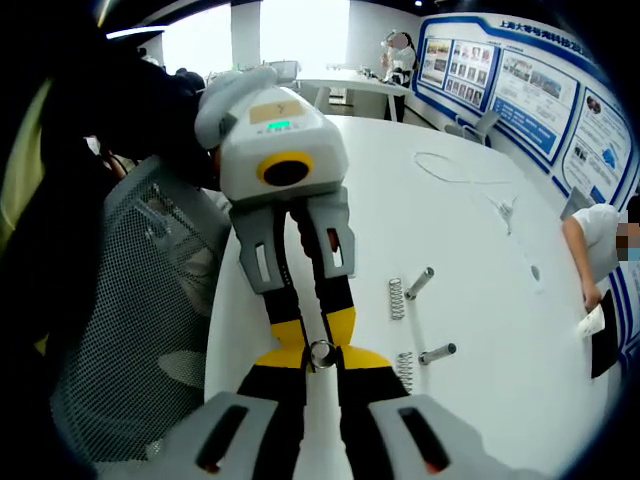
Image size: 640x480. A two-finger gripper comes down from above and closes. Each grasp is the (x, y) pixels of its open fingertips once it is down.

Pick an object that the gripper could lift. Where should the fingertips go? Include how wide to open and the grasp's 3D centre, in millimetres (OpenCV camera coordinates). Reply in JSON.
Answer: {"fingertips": [[402, 288], [432, 280]], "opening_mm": 46, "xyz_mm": [112, 44, 229]}

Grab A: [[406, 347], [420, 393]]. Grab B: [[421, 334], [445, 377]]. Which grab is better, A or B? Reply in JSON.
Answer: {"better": "B", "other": "misses"}

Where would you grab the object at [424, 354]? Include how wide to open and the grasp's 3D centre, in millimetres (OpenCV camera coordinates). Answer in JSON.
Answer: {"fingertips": [[427, 333], [442, 376]], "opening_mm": 53, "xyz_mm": [117, 113, 177]}

